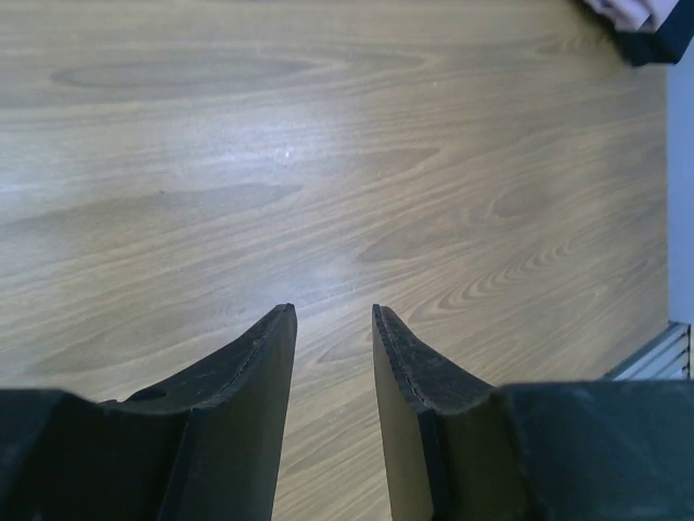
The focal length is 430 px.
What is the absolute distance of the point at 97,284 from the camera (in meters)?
0.240

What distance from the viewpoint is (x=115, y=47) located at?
232mm

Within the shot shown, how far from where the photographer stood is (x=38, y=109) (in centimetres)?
21.8

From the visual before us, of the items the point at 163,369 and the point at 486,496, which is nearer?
the point at 486,496

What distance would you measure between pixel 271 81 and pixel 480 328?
29.0cm

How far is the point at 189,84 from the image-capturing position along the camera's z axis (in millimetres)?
254

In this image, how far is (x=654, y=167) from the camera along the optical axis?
0.567 m

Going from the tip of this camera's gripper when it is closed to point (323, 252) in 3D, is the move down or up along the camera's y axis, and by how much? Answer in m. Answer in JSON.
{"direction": "up", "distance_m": 0.027}

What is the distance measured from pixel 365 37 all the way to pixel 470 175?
150 millimetres

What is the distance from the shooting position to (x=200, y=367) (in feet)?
0.292

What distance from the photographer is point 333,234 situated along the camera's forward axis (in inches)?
12.50

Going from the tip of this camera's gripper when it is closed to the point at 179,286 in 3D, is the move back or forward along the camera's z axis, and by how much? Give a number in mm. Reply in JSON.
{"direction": "forward", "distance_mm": 114}

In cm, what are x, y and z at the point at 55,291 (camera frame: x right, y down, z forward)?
(-16.1, 1.4, 23.0)

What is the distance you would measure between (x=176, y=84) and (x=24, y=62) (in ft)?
0.237

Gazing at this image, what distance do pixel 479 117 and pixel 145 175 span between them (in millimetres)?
287

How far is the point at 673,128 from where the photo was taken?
1.900 ft

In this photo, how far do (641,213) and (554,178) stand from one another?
20.3 cm

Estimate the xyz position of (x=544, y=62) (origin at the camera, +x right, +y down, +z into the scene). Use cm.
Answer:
(19.7, -20.6, 42.5)

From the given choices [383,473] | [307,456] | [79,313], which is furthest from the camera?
[383,473]

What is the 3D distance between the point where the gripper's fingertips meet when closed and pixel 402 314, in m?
0.219

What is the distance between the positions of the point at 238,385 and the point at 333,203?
0.810ft

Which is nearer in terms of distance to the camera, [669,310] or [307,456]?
[307,456]

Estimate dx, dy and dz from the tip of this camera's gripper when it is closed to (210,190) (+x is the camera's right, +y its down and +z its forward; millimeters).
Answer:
(-82, -64, 118)

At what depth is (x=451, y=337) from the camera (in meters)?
0.395

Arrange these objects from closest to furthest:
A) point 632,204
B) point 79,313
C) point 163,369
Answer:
point 79,313 → point 163,369 → point 632,204

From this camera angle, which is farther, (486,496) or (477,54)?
(477,54)

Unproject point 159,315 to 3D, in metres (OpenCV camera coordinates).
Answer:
(-0.117, 0.030, 0.259)
